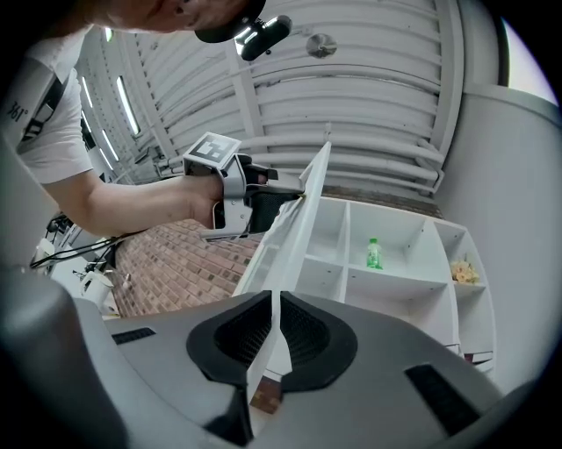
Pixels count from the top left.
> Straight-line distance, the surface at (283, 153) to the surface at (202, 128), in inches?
About 56.1 in
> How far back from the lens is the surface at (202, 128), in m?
About 1.503 m
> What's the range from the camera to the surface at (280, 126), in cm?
About 124.8 cm
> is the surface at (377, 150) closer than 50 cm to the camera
No
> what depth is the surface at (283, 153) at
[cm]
About 110.8 cm
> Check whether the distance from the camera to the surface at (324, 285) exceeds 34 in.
No
